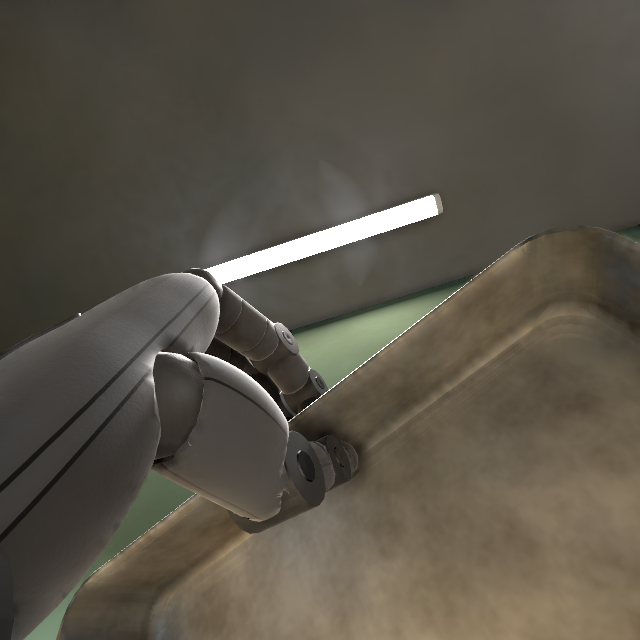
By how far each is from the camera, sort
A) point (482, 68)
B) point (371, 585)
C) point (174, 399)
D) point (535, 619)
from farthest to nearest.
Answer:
point (482, 68), point (371, 585), point (535, 619), point (174, 399)

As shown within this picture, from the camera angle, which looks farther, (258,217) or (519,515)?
(258,217)

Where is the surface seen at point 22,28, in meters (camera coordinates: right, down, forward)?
(-1.001, -0.981, 1.244)

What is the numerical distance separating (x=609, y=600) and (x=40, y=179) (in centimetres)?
179.2

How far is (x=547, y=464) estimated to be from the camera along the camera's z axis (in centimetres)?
13.4

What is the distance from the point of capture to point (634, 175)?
1.328 meters

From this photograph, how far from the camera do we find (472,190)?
135.2cm

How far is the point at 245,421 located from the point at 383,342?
981mm

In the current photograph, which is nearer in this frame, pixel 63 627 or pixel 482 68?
pixel 63 627

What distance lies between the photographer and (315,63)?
1255 millimetres

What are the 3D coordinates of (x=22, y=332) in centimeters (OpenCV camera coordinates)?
(-123.1, 5.2, 153.1)

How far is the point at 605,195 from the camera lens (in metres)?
1.347

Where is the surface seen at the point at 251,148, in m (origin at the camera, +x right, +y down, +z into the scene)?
(-0.246, -0.616, 1.329)

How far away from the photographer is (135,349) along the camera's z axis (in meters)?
0.077

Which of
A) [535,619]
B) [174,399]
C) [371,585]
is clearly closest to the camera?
[174,399]

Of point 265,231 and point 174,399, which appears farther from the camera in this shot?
point 265,231

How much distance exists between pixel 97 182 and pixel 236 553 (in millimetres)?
1554

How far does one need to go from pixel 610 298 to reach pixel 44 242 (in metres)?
1.771

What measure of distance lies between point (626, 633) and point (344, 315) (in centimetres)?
135.8

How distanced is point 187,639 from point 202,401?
16.1cm

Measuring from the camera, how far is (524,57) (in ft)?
4.063

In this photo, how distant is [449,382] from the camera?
0.547 feet

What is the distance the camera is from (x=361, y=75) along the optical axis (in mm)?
1262
